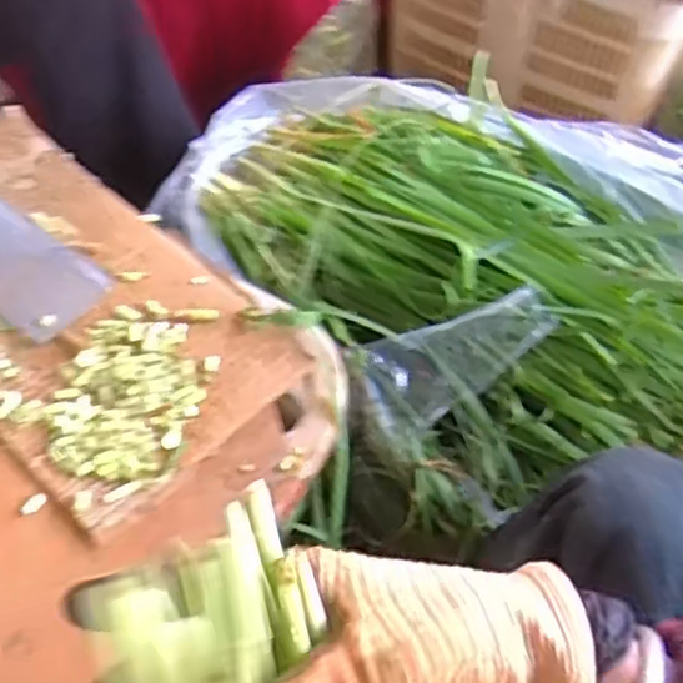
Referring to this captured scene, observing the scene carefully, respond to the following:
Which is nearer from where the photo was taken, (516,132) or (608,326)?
(608,326)

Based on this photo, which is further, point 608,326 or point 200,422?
point 608,326

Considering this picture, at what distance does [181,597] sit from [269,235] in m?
0.46

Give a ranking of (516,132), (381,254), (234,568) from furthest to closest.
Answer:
(516,132) > (381,254) > (234,568)

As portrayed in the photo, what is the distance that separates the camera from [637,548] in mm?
423

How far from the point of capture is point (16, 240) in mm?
610

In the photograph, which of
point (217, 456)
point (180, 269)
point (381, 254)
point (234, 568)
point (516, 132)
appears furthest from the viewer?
point (516, 132)

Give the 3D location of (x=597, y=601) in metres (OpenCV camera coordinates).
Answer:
(0.090, 0.091, 0.299)

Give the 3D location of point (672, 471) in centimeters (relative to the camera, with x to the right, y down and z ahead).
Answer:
(17.6, 6.8, 44.4)

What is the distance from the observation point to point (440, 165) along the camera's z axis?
723mm

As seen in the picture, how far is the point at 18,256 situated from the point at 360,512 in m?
0.31

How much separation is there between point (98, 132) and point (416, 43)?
1.777 ft

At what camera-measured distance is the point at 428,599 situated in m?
0.27

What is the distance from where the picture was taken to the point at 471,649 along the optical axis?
0.866 ft

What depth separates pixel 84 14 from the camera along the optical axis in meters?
0.76

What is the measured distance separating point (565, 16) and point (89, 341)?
2.362 ft

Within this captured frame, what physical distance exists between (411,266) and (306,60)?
52.9 centimetres

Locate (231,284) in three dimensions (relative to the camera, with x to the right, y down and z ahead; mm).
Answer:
(-78, -42, 603)

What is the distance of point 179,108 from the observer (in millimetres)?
849

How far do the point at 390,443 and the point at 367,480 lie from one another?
0.04 metres

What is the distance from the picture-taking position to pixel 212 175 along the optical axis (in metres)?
0.74

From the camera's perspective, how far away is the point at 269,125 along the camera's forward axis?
800 millimetres

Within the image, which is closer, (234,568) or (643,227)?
(234,568)
